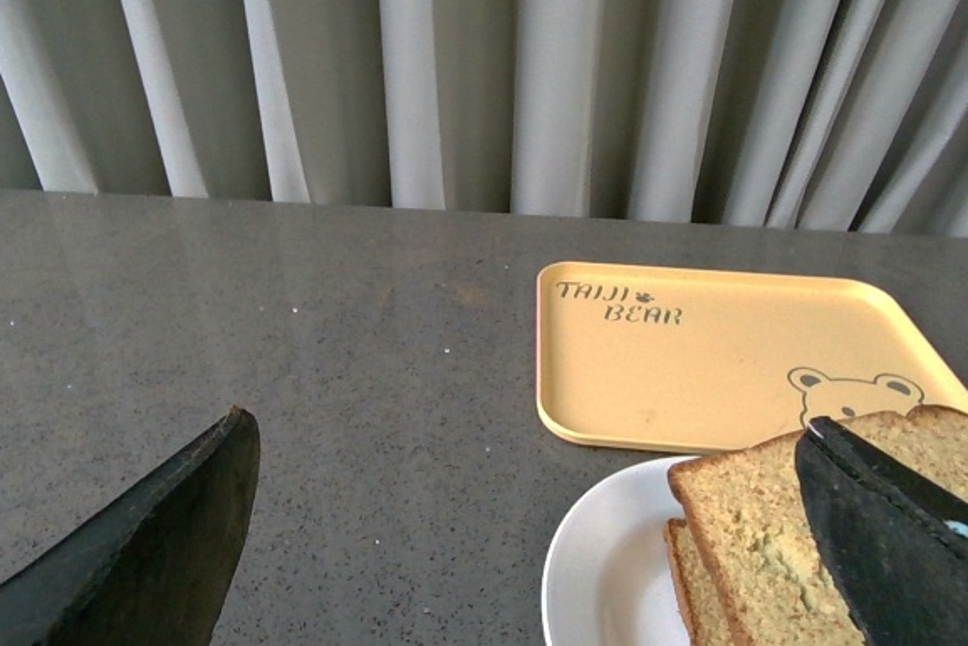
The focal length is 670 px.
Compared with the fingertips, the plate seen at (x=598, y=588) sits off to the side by 60 mm right.
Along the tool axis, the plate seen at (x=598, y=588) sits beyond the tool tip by 139 mm.
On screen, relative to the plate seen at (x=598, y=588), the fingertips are higher.
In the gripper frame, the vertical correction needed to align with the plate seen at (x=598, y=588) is 228 mm down.
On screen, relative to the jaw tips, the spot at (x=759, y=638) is lower.
